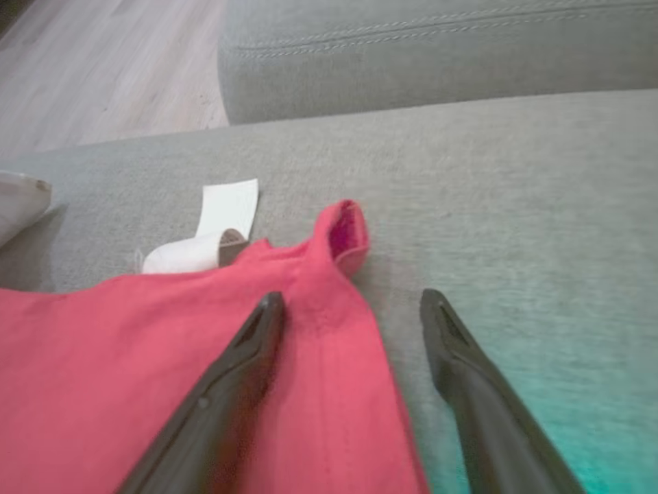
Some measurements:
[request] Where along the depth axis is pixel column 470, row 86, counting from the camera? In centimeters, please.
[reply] 26
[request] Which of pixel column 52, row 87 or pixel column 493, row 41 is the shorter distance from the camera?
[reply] pixel column 493, row 41
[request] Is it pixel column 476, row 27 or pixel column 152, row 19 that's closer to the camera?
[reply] pixel column 476, row 27
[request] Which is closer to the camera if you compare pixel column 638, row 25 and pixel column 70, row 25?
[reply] pixel column 638, row 25
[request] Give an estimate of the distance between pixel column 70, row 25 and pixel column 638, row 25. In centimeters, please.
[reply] 205
